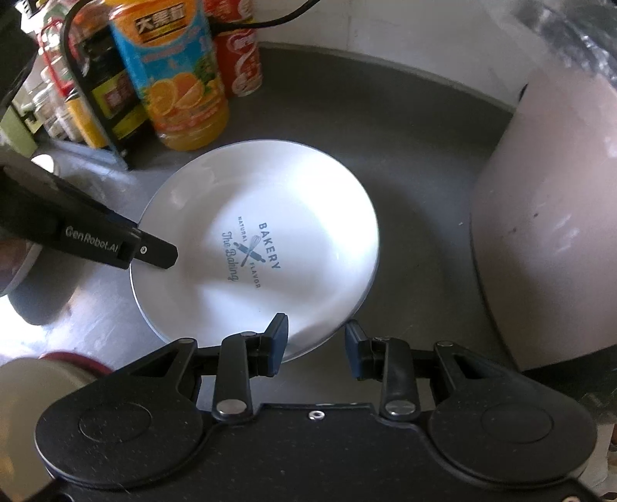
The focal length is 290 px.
What depth does the camera see pixel [263, 385] at, in cm?
Maybe 17.9 centimeters.

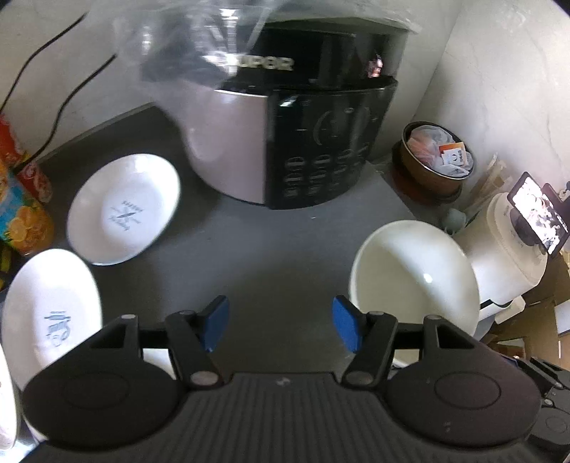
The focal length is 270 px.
What depth does the camera see pixel [265, 24] at, in cm?
Maybe 12.3 centimeters.

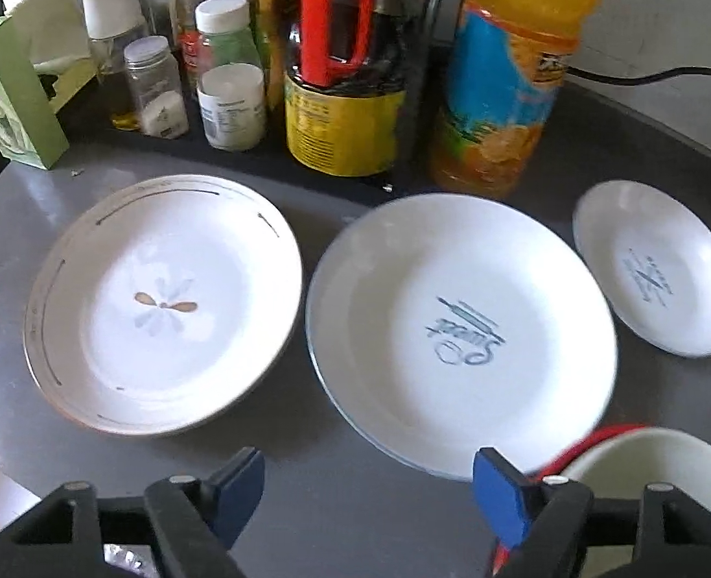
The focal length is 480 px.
What depth does the camera see pixel [404, 170] at, in cm?
Maybe 34.0 centimeters.

